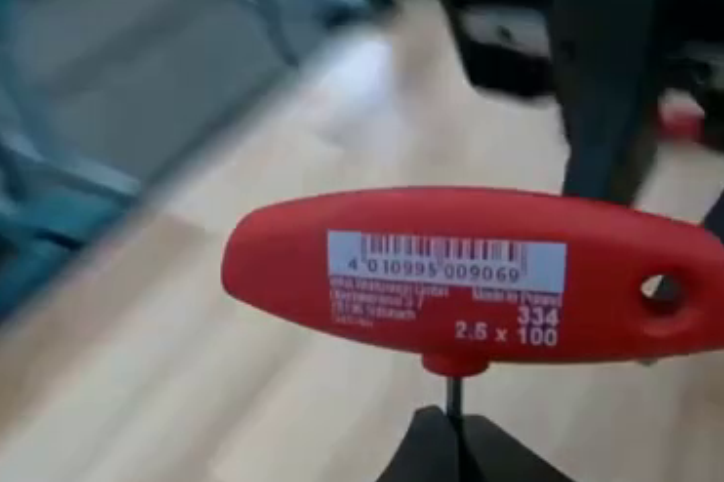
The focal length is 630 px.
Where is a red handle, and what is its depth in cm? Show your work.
Pixel: (473, 278)
Edges: (484, 190), (484, 367)
Span in pixels = 367 - 190 = 177 px
Real span ~ 2.5 cm
Depth = focal length * real span / span in pixels = 630 * 2.5 / 177 = 8.9 cm
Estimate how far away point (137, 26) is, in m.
2.217
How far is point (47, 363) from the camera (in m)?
0.284
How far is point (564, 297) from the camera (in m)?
0.085
